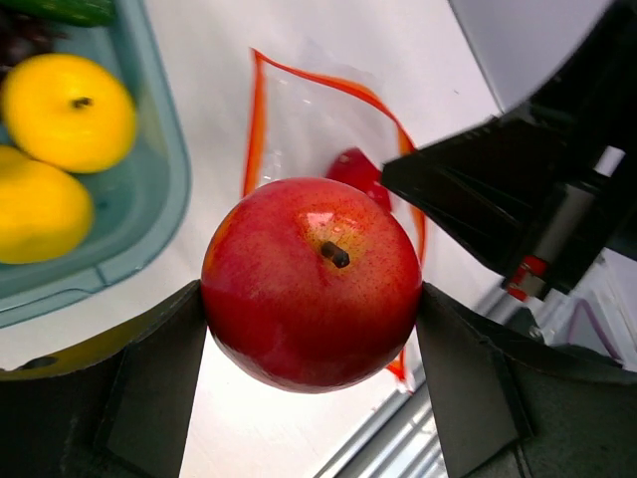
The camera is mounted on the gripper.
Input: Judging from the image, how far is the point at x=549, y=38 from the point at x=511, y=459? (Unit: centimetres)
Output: 61.8 centimetres
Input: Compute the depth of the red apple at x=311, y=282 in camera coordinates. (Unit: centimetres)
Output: 11.3 centimetres
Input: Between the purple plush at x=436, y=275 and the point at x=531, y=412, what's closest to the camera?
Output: no purple plush in view
